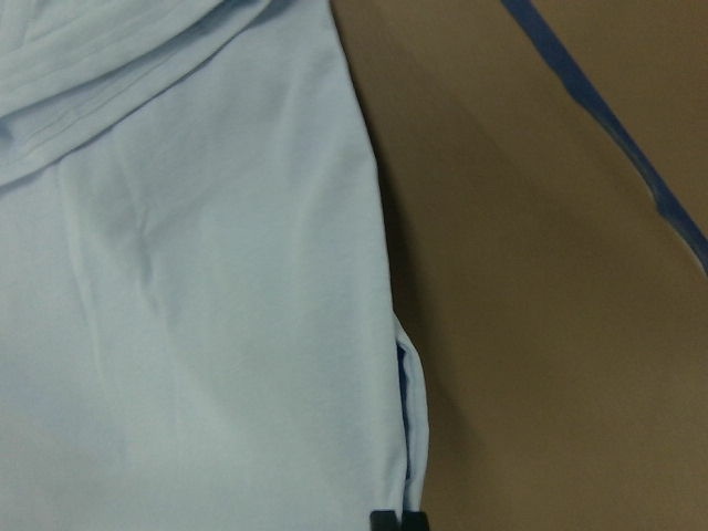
The spot at pixel [372, 61] is at a depth of 24.6 centimeters.
The spot at pixel [467, 127] is at a depth of 23.9 centimeters.
The spot at pixel [582, 31] is at a depth of 22.5 centimeters.
The spot at pixel [487, 52] is at a depth of 23.5 centimeters.
The spot at pixel [60, 431] is at a depth of 30.2 centimeters.
The spot at pixel [578, 71] is at a depth of 22.7 centimeters.
